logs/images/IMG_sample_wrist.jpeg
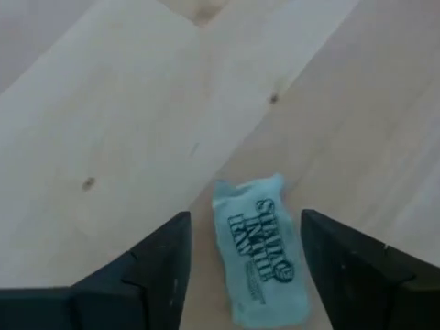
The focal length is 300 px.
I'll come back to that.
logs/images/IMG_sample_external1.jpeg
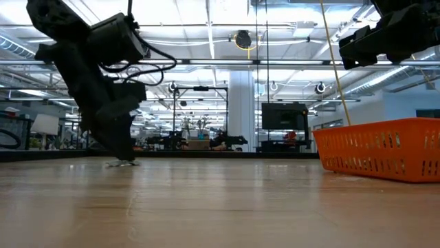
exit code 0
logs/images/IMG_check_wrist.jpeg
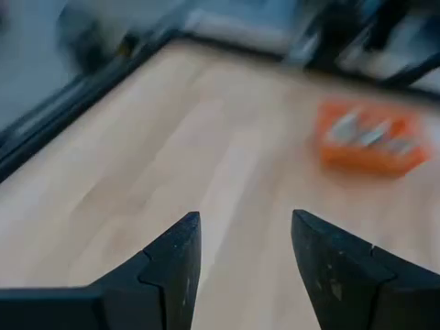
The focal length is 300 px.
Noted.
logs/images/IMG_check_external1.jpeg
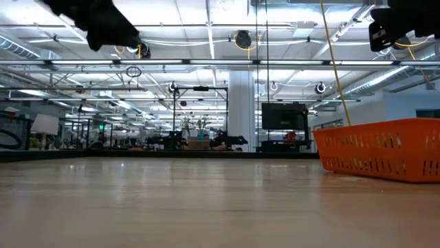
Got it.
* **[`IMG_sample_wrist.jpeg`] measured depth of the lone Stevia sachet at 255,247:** 11.3 centimeters.
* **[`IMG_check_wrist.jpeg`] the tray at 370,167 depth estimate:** 45.2 centimeters.
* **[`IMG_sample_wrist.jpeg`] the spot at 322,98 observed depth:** 13.2 centimeters.
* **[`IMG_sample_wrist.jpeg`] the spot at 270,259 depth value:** 11.2 centimeters.
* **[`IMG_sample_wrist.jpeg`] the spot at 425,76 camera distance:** 13.6 centimeters.
